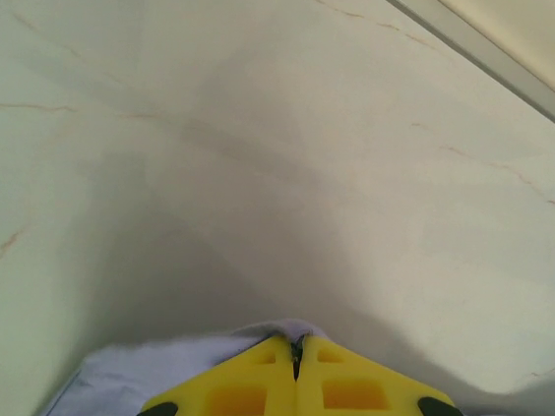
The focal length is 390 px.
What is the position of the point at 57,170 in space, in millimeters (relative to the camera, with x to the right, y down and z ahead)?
(-113, -19, 203)

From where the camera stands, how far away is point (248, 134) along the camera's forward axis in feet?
0.782

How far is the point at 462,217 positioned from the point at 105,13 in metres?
0.285

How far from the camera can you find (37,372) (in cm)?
20.7

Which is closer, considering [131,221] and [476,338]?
[131,221]

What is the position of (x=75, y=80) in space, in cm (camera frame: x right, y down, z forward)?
(-10.4, -6.6, 20.2)

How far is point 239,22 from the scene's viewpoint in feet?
0.756

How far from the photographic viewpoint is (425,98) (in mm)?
287

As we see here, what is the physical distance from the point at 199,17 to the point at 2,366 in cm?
21.4

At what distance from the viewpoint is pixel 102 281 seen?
0.215 metres

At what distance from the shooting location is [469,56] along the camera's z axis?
300 millimetres

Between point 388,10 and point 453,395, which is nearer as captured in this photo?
point 388,10

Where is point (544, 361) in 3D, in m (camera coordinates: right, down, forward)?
(0.268, 0.154, 0.372)

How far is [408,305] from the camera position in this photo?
0.980 ft

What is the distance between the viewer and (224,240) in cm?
23.9

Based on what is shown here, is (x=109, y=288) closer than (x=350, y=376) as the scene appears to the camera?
No

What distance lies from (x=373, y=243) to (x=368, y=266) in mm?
17

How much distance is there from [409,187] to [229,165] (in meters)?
0.139

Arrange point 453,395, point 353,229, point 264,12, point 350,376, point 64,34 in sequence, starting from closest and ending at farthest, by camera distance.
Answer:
point 350,376
point 64,34
point 264,12
point 353,229
point 453,395

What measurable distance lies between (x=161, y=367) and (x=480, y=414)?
0.297m

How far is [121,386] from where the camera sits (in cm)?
21.8

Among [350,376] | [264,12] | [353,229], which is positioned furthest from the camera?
[353,229]

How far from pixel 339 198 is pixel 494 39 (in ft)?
0.619
